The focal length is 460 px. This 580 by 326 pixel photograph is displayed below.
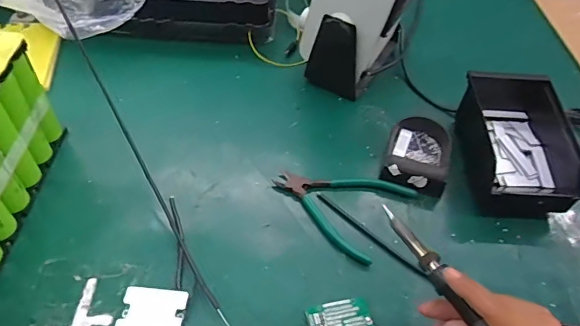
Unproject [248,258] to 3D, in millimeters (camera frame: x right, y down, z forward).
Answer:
(-44, 101, 489)

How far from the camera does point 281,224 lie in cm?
51.8

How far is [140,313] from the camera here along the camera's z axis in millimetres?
439

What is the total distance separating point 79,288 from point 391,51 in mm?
515

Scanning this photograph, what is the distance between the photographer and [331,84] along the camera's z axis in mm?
625

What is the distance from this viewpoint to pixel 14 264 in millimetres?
470

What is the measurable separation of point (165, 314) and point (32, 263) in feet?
0.51

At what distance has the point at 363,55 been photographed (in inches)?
22.80

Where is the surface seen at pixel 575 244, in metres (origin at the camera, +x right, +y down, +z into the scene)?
(0.327, 0.093, 0.530)

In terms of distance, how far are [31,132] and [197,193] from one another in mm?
191

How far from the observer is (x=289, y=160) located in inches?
22.64

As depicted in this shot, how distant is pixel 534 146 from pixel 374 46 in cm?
23.4

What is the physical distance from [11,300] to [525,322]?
1.501ft

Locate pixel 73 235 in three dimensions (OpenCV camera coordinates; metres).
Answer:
(-0.231, 0.078, 0.494)

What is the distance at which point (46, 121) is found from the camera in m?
0.54

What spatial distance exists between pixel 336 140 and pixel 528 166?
0.770ft

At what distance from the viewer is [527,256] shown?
0.50 m

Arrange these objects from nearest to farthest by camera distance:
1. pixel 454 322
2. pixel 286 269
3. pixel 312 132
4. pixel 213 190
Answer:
1. pixel 454 322
2. pixel 286 269
3. pixel 213 190
4. pixel 312 132

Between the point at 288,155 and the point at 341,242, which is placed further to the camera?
the point at 288,155

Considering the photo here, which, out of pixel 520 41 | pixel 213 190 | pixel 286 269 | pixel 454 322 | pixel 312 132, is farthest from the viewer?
pixel 520 41

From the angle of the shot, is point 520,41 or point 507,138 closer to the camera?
point 507,138

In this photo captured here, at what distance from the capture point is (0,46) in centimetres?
46.6

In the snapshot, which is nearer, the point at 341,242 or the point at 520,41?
the point at 341,242
